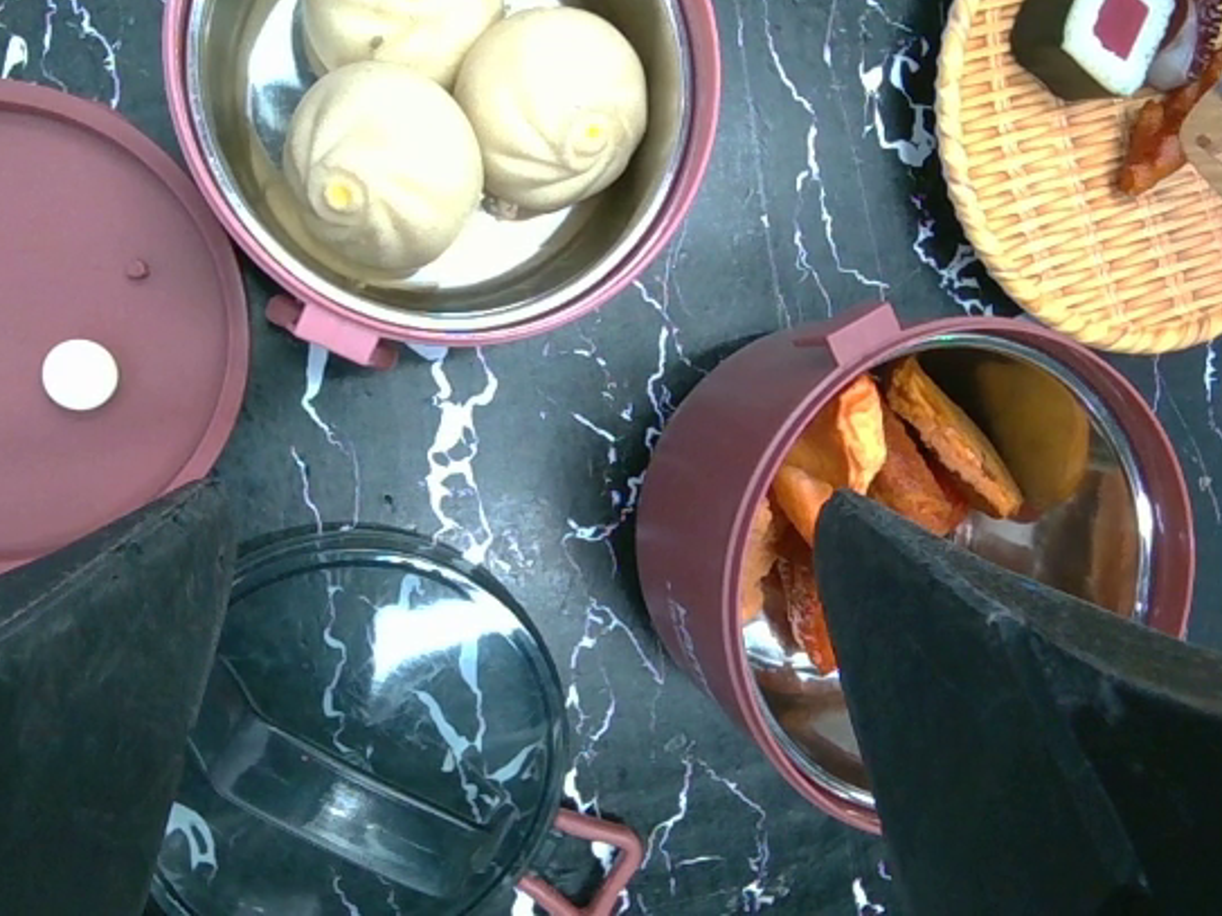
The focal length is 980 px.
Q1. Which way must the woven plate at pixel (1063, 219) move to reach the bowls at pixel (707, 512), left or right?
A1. left

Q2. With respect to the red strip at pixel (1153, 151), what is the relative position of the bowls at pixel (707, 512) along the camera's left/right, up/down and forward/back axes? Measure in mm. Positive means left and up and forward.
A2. (+177, -120, -81)

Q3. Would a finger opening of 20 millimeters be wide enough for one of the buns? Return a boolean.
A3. false

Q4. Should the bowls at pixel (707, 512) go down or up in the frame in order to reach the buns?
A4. up

